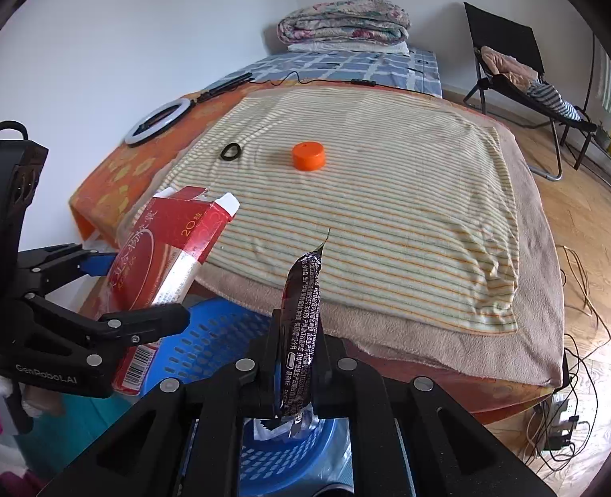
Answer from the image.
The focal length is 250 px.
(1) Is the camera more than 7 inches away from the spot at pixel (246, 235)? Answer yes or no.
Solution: yes
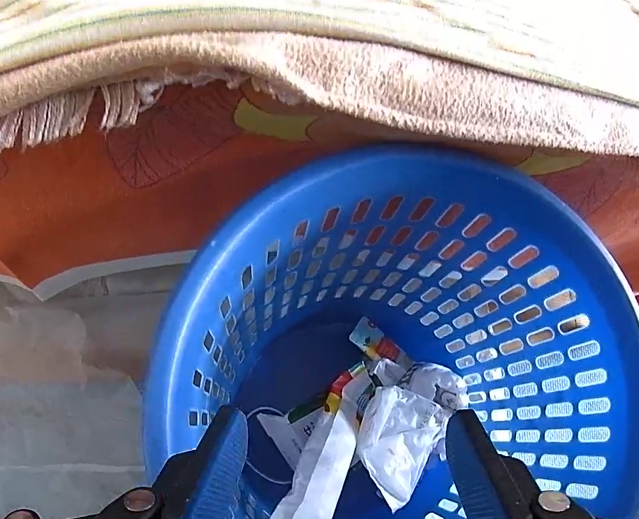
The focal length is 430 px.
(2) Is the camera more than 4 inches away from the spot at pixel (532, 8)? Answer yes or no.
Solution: yes
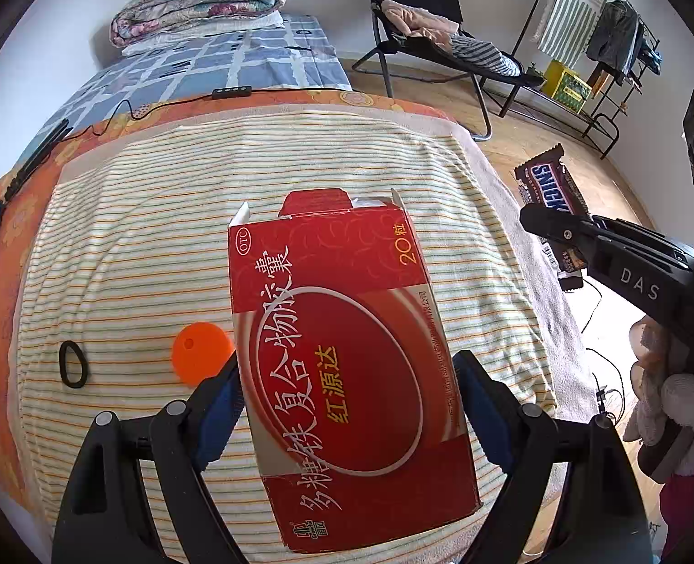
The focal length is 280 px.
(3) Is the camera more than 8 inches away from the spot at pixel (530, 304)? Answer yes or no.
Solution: yes
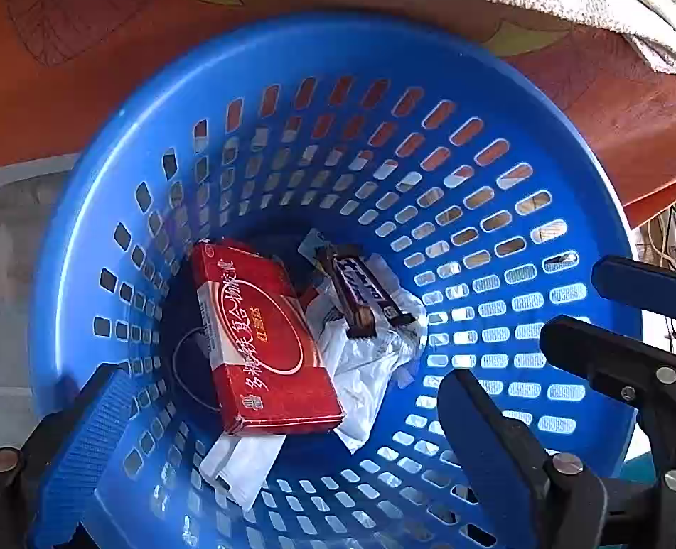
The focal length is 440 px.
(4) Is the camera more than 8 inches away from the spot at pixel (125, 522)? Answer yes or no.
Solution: no
